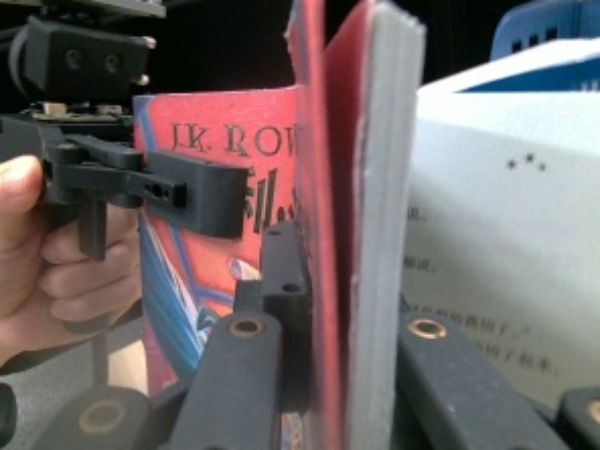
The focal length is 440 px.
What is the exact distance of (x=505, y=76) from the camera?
288 millimetres

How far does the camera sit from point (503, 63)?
0.32 m

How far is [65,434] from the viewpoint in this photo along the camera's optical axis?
2.00 inches

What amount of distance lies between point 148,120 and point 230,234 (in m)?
0.05

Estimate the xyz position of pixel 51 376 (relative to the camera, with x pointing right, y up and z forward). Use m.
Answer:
(-0.949, -0.578, 1.609)

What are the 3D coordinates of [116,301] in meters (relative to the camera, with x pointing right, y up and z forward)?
(-0.091, -0.038, 0.213)

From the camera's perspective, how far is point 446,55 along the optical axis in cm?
142.3

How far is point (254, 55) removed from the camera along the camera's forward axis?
1.17 metres

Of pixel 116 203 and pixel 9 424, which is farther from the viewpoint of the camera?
pixel 9 424

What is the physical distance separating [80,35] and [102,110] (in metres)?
0.03

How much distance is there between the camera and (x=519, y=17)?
0.33 meters

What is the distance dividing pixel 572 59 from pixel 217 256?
0.26 meters

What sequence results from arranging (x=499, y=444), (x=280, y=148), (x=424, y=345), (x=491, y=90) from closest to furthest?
(x=499, y=444) < (x=424, y=345) < (x=280, y=148) < (x=491, y=90)

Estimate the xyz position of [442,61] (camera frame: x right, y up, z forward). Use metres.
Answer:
(0.450, 0.518, 1.432)

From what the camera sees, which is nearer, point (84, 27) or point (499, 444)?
point (499, 444)

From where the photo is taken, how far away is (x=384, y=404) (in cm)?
6.9

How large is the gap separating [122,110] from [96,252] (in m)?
0.08

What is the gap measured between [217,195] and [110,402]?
0.283 feet

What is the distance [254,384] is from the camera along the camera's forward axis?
5.8cm

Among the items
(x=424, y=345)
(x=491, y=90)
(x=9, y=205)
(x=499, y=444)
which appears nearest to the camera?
(x=499, y=444)

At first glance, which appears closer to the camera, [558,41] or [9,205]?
[9,205]

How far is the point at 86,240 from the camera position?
0.18 meters

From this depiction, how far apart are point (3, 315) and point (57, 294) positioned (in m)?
0.03
